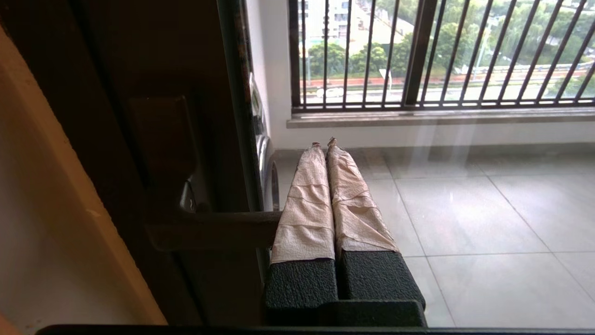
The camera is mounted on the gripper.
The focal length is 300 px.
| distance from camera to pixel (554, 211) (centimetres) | 173.4 |
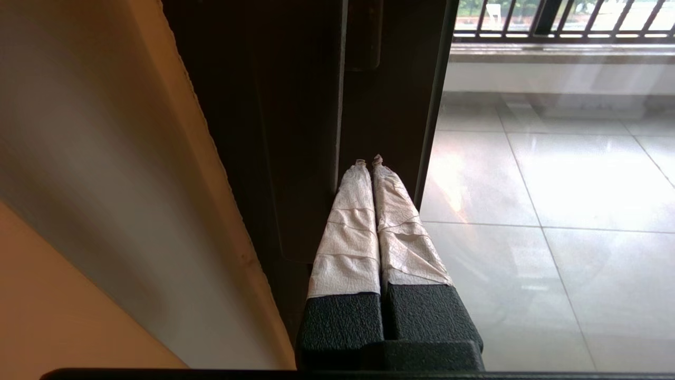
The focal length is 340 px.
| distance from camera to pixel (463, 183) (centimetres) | 166.7 |
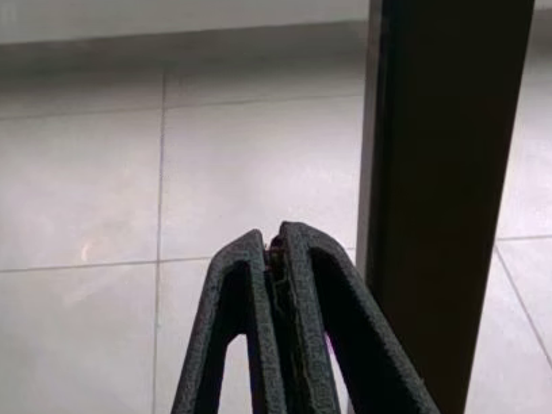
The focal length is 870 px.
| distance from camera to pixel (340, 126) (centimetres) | 205.3 |
